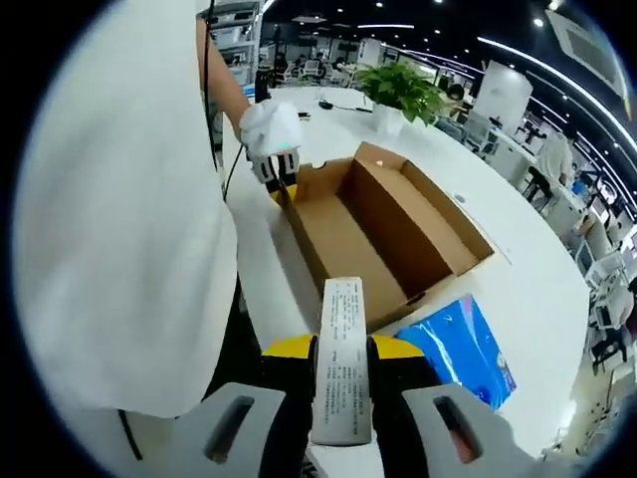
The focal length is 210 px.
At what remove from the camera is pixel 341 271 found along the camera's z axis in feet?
1.086

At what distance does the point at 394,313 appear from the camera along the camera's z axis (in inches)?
8.59

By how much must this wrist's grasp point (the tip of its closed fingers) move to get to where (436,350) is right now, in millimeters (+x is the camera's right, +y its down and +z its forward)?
(76, 37, 22)

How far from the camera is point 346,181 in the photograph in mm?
426

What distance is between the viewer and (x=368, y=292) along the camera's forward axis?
1.029 ft

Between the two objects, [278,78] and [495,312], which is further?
[278,78]

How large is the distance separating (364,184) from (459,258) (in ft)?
0.709

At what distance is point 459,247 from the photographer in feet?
1.103

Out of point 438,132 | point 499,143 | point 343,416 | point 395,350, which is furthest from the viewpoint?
point 499,143

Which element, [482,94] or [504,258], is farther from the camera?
[482,94]

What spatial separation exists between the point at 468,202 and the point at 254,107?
0.601m

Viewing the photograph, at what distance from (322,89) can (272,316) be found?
1768mm

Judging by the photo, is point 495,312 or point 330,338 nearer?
point 330,338

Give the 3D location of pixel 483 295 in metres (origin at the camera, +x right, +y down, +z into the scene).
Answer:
(0.292, 0.102, 0.332)

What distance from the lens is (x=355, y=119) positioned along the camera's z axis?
0.851 metres

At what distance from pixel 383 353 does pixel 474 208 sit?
604 millimetres

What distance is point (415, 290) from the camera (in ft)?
1.033

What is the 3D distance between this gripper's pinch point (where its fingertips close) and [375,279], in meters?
0.209

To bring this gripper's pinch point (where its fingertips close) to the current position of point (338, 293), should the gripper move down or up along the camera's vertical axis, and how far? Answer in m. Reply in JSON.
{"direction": "up", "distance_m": 0.023}

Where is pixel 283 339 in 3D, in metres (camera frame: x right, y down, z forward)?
(-0.070, 0.128, 0.255)

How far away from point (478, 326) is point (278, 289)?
0.874 ft

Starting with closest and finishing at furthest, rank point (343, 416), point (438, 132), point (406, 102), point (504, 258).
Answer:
point (343, 416) < point (504, 258) < point (406, 102) < point (438, 132)

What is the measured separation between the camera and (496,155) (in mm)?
2221

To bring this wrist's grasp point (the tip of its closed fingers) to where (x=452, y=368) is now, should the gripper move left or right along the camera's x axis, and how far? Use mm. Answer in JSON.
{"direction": "right", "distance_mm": 90}

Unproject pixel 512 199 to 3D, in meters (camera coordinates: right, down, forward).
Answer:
(0.752, -0.186, 0.645)

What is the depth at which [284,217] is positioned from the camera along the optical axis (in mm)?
394

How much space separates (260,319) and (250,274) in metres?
0.076
